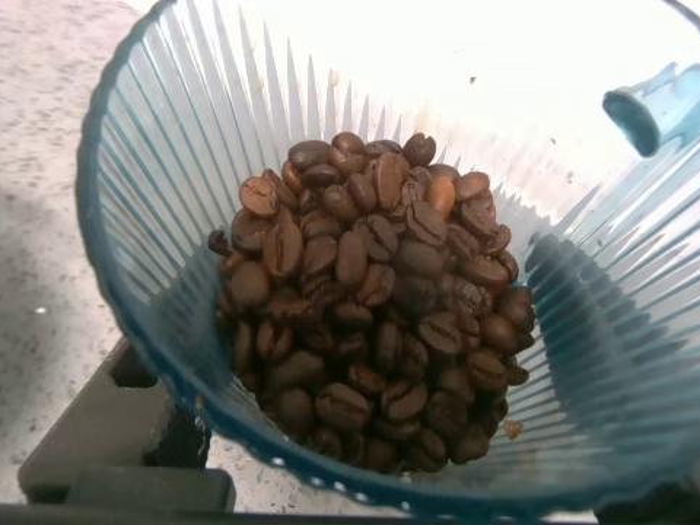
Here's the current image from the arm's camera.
the point at <398, 381> depth - 4.2 inches
the point at <229, 191> to the point at <323, 378> dist - 2.0 inches
distance camera to the cup at <699, 292> - 3.8 inches
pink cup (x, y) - no pink cup in this image
